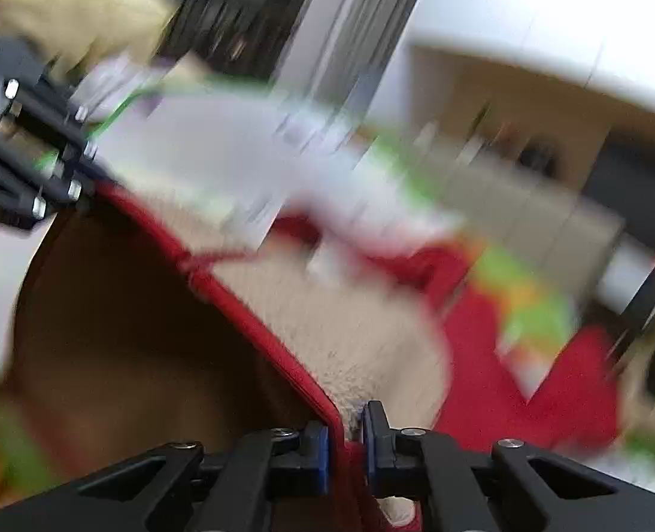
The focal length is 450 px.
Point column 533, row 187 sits 156 cm from the camera.
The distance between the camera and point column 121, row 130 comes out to 71 cm.
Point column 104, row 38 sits 94 cm from the camera.
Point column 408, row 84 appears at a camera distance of 244 cm.
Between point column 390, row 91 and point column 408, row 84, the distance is 14 cm.
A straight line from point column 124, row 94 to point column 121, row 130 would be 10 cm long.
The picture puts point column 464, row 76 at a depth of 251 cm.
